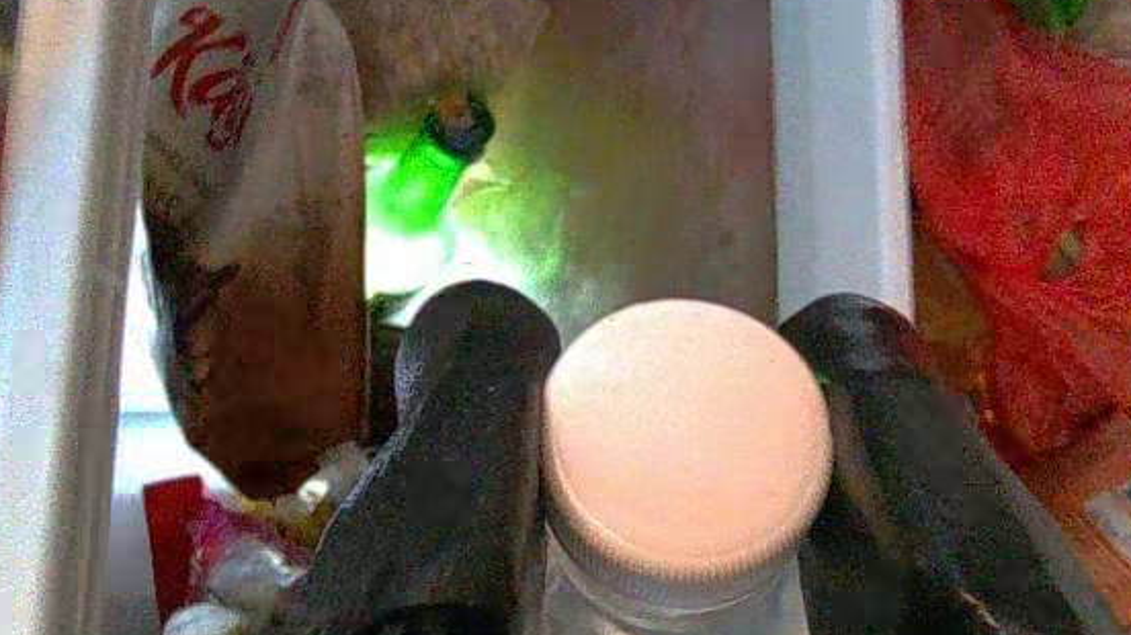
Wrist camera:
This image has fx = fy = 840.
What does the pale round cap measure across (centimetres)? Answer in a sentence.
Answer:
The breadth of the pale round cap is about 2.6 centimeters.
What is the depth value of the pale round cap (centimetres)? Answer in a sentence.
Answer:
In this image, the depth of the pale round cap is roughly 7.6 centimeters.
